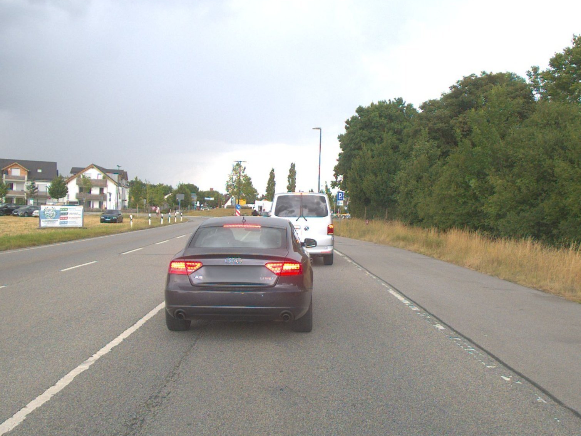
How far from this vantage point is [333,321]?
28.5 ft

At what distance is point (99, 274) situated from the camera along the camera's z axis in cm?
1452

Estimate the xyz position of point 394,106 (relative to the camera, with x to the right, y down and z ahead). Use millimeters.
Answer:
(11897, -12208, 70980)

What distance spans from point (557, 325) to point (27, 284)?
32.3 ft

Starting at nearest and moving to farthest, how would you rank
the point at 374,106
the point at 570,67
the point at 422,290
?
the point at 422,290
the point at 570,67
the point at 374,106

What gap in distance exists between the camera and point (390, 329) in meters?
8.04

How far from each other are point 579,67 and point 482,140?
350 inches

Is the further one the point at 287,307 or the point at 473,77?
the point at 473,77

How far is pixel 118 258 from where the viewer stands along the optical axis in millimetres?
19535

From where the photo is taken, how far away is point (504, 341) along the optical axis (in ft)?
24.4

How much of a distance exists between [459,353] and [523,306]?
4.64m

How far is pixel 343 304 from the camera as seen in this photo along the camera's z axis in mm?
10253

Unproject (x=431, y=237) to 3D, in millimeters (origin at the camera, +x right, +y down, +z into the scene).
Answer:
(6641, 864, 29162)

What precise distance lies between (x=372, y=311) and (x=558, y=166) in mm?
14693

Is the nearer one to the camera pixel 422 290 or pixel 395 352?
pixel 395 352

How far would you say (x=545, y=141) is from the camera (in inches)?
1020

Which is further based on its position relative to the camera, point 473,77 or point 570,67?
point 473,77

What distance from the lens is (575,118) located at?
1023 inches

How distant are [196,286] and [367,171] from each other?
166 feet

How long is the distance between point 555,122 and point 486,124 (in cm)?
318

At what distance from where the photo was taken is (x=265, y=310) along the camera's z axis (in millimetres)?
6905

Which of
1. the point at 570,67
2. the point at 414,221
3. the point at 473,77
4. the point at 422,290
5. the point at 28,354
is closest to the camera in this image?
the point at 28,354

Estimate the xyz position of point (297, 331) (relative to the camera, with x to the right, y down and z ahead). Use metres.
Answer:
(0.09, 1.33, 7.67)
